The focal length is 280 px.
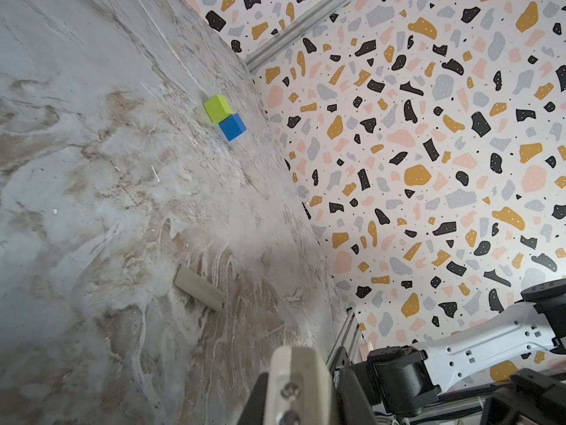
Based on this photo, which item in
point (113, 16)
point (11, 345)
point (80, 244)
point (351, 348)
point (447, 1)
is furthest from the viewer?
point (447, 1)

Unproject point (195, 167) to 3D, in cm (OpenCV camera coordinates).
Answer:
(-11.0, -5.2, 37.3)

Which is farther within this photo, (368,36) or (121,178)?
(368,36)

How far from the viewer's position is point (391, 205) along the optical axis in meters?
0.74

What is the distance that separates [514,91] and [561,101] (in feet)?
0.33

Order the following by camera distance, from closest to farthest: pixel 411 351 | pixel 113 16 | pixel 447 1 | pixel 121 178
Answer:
1. pixel 121 178
2. pixel 113 16
3. pixel 411 351
4. pixel 447 1

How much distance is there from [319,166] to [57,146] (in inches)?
25.60

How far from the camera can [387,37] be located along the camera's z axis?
74.8 cm

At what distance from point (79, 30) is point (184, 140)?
0.13 meters

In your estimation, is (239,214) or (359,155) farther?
(359,155)

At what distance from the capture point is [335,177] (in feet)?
2.61

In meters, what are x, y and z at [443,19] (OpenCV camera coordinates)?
(0.405, -0.449, 0.702)

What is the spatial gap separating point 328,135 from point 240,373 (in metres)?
0.65

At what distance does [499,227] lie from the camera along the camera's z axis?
25.95 inches

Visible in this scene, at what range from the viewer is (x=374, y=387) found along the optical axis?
41.4 cm

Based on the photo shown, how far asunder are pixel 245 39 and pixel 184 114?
496 mm

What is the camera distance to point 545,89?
25.05 inches

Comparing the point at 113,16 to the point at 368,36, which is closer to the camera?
the point at 113,16

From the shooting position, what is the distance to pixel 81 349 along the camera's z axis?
0.584ft

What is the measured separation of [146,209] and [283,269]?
10.21 inches

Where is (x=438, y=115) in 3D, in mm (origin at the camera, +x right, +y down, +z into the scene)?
(402, -232, 710)

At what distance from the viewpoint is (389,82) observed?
749mm

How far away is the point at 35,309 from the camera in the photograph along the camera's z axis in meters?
0.17
